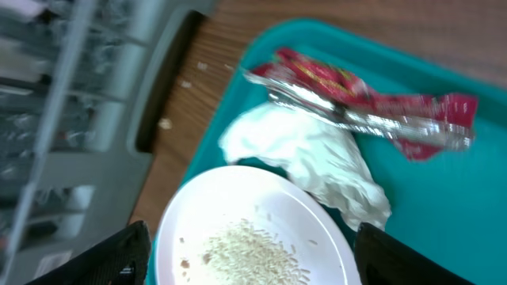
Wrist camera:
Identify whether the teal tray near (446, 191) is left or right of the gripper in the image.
Right.
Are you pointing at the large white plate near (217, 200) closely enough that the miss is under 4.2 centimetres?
No.
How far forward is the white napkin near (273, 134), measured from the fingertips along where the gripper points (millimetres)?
104 millimetres.
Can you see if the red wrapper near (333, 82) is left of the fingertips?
No.
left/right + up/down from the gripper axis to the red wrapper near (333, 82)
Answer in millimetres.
Right by 56 millimetres, then up by 35 millimetres.
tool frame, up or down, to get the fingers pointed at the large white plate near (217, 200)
Down.
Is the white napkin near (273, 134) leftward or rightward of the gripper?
Right.
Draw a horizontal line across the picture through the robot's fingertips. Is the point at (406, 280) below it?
Yes.
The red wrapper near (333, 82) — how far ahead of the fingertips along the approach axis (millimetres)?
106 millimetres.
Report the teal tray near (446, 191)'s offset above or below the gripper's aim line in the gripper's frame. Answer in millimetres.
Down by 25 millimetres.
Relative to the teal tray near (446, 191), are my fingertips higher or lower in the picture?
Lower.
